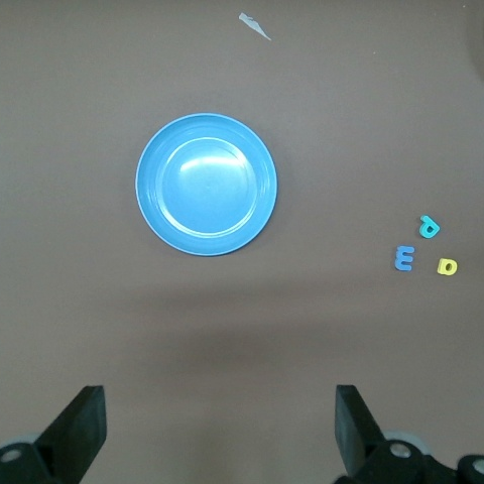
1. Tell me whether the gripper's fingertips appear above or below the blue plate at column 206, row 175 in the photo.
Below.
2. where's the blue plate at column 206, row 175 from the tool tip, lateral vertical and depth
Left: 1.9 inches; up: 5.0 inches; forward: 16.1 inches.
